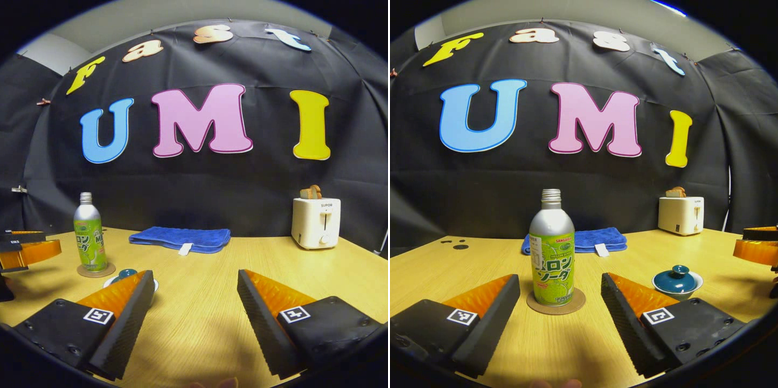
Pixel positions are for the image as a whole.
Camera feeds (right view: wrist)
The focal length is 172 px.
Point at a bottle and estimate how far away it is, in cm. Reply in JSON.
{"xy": [552, 253], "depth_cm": 20.9}
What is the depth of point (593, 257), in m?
0.431
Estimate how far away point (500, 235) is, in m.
0.559
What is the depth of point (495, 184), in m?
0.534
